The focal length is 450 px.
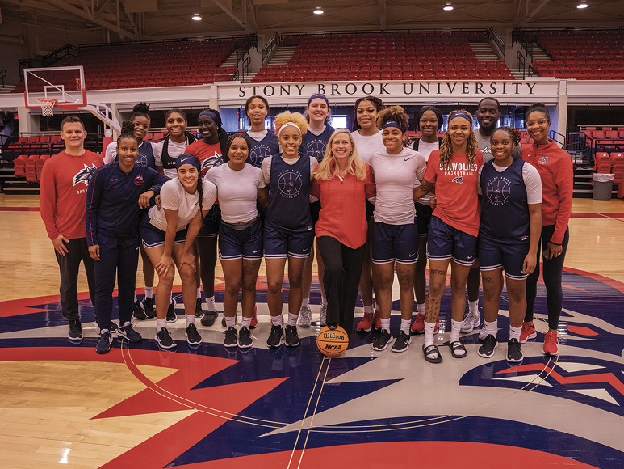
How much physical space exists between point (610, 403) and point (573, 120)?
16.7 metres

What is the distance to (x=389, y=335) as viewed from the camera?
313 centimetres

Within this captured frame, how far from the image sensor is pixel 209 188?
9.93 feet

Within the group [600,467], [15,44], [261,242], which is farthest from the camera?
[15,44]

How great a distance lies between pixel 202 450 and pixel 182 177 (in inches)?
65.1

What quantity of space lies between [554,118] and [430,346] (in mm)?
13086

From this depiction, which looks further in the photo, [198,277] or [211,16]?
[211,16]

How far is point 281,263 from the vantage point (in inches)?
120

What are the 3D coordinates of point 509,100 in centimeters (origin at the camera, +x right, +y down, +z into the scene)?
(584, -394, 1309)

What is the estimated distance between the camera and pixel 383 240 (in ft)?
9.80

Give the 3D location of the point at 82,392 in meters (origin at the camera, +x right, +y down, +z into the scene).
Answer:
(-1.30, 0.89, 2.59)

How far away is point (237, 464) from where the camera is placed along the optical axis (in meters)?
1.93

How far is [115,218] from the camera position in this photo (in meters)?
3.10

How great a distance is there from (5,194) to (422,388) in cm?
1528

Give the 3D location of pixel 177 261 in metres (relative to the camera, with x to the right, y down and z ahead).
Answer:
(-0.94, 0.19, 3.19)

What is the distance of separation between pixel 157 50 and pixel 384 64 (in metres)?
9.33

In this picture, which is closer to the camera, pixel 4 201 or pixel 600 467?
pixel 600 467

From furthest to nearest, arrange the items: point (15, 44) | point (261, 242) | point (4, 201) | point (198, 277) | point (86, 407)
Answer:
point (15, 44), point (4, 201), point (198, 277), point (261, 242), point (86, 407)

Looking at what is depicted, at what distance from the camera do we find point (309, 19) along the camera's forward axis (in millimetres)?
18450

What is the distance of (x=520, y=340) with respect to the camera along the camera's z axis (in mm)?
3061

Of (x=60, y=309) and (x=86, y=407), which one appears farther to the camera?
(x=60, y=309)

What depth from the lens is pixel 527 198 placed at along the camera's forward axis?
2686mm

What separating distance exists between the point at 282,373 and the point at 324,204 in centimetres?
111
